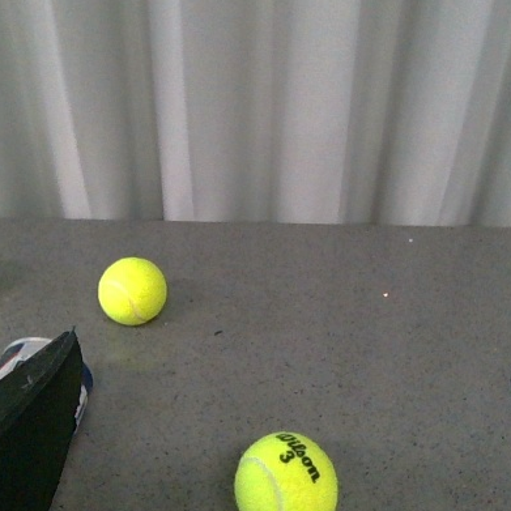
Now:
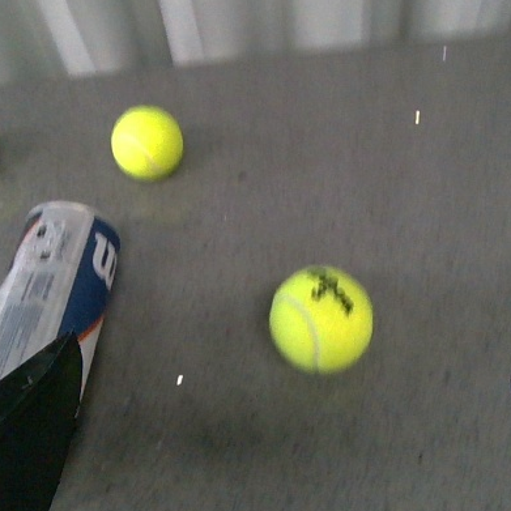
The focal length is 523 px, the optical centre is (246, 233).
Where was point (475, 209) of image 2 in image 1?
[437, 388]
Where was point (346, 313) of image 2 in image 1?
[312, 482]
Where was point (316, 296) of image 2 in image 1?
[284, 461]
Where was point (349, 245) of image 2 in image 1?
[317, 412]
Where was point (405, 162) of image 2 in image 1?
[373, 336]
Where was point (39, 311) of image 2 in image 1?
hidden
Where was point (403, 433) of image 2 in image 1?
out of view
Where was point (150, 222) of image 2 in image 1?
[124, 368]
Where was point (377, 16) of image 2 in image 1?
[352, 200]
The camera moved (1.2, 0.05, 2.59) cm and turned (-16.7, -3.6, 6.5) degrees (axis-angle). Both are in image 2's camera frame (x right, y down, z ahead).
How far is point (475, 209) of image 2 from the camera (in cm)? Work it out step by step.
Same point in image 1: (437, 388)
Lens distortion: small
Without the rotation = (437, 388) rotated by (16.7, 3.6, -6.5) degrees = (475, 209)
Shift in x = 475 - 475 = 0 px, too small to triangulate
Estimated depth ≈ 43.5 cm
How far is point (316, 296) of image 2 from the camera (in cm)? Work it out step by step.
Same point in image 1: (284, 461)
Lens distortion: small
Without the rotation = (284, 461) rotated by (16.7, 3.6, -6.5) degrees = (329, 290)
Shift in x = 329 - 316 = 13 px
Pixels from centre = 329 - 246 = 83 px
Depth = (focal length · move right - pixels from centre · move ahead) / shift = (523 · 1.2 - 83 · 2.59) / 13 = (627.6 - 214.97) / 13 = 412.63 / 13 = 31.7 cm
